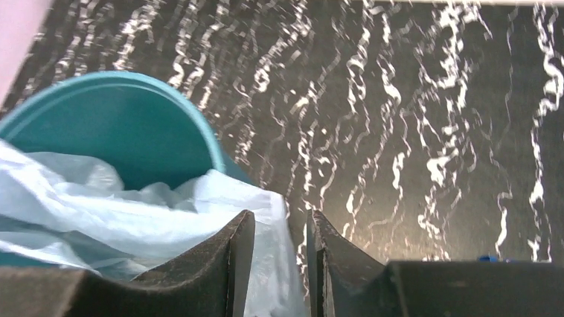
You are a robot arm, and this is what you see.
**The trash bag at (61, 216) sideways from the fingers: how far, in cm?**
left: 15.0 centimeters

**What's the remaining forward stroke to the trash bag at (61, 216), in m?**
0.039 meters

